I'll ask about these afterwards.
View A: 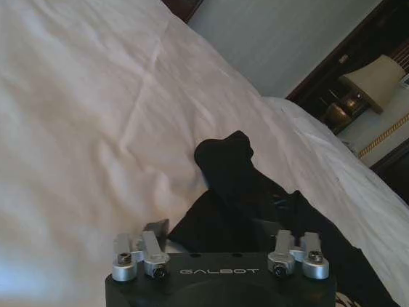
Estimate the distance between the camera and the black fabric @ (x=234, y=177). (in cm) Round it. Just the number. 34
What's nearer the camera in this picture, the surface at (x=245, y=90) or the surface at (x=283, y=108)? surface at (x=245, y=90)
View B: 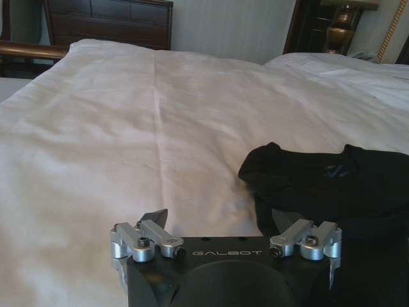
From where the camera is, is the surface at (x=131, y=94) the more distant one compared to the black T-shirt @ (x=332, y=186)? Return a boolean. True
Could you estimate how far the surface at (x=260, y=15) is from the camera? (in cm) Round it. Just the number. 316
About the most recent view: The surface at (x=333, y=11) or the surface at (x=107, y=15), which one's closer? surface at (x=107, y=15)
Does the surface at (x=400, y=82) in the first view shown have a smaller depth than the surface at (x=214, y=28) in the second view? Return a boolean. True
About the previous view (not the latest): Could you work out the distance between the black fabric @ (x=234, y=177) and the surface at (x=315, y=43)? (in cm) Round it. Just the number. 354
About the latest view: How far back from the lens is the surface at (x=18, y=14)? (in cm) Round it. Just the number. 215
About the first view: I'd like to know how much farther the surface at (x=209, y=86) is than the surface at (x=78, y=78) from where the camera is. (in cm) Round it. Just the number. 38
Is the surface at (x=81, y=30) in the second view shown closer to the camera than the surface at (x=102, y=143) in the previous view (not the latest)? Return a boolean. False
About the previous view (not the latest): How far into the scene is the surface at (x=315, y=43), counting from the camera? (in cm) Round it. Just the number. 339
